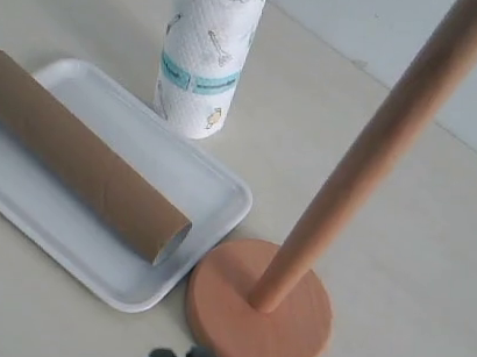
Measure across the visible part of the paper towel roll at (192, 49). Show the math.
Physical size ≈ 7.6 cm
Edges: (165, 42), (243, 63)
Size in the image = sqrt((243 - 165)^2 + (63 - 42)^2) = 81 px
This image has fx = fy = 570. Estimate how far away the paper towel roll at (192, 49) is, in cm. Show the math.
Depth = focal length * physical size / size in the image = 570 * 7.6 / 81 = 53.5 cm
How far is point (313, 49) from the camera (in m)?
0.746
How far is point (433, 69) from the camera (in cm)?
26.6
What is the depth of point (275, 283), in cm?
44.5
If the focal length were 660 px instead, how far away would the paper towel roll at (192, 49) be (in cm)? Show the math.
Depth = focal length * physical size / size in the image = 660 * 7.6 / 81 = 61.9 cm
